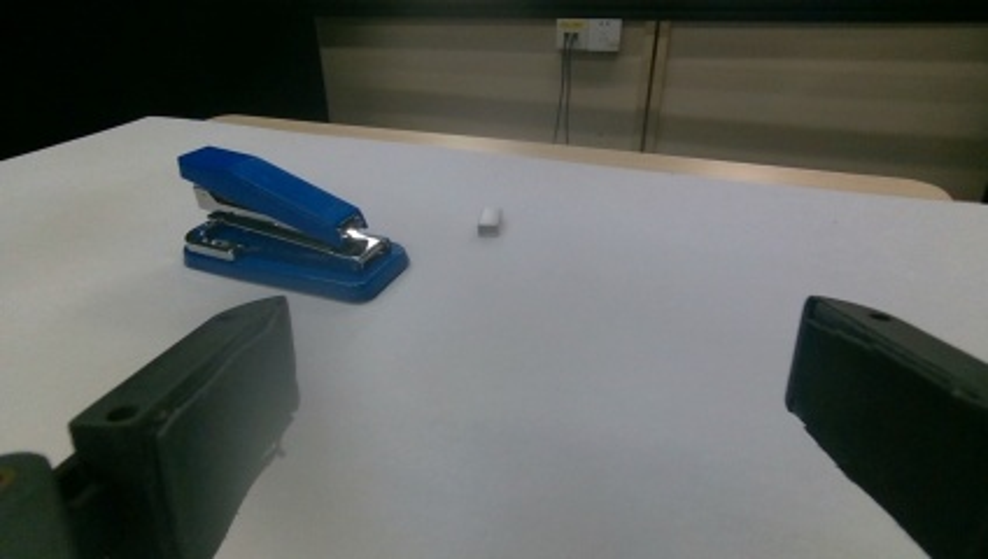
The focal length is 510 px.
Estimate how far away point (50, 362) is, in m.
0.228
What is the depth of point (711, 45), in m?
1.283
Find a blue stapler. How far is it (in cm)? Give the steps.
Position in the image: (283, 238)
Edges: (277, 285), (300, 180)
Apparent span = √((300 − 277)² + (285 − 180)²) = 107 px
Physical span ≈ 5.8 cm
Depth = focal length × physical span / apparent span = 510 × 5.8 / 107 = 27.6 cm
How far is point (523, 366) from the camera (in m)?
0.215
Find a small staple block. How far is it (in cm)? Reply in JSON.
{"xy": [488, 227], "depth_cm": 31.3}
